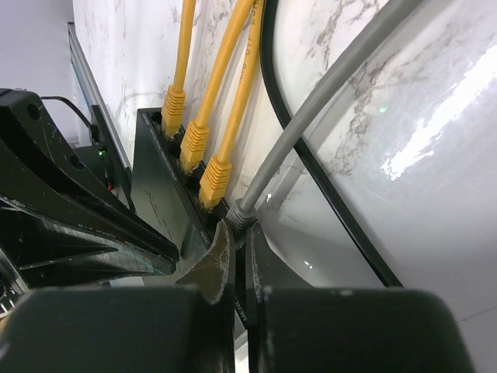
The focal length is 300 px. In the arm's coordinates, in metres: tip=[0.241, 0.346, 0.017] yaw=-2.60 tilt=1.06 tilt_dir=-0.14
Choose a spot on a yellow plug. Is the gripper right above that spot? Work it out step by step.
Yellow plug: pixel (214, 179)
Going straight down, the gripper lands at: (260, 224)
Error right in the image ≈ -0.017 m
Error up in the image ≈ 0.023 m
Image right, in the arm's axes = (cos(yaw), sin(yaw)) = (cos(-2.60), sin(-2.60)) = (-0.857, -0.516)
Image up, in the arm's axes = (-sin(yaw), cos(yaw)) = (0.516, -0.857)
Move = error right * image right + error up * image up = -0.017 * (-0.857, -0.516) + 0.023 * (0.516, -0.857) = (0.026, -0.011) m
Goal = tip + move = (0.241, 0.346) + (0.026, -0.011) = (0.267, 0.335) m
Length of the move = sqrt(0.026^2 + (-0.011)^2) = 0.028 m
Lined up (within 0.02 m)? 0.028 >= 0.02, so no
